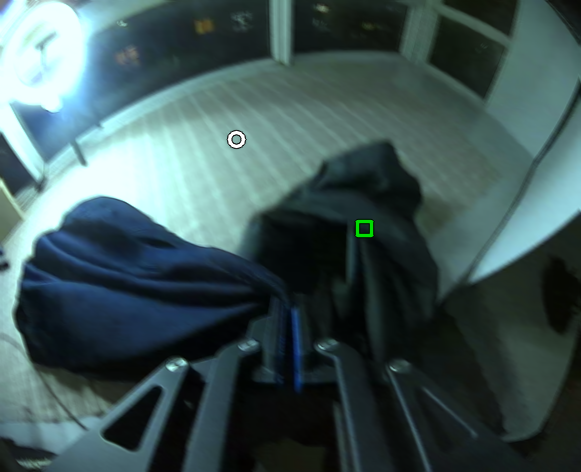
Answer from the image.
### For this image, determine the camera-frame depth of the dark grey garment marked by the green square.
about 0.186 m

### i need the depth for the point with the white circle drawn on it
about 0.395 m

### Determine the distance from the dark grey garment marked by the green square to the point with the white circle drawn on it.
about 0.315 m

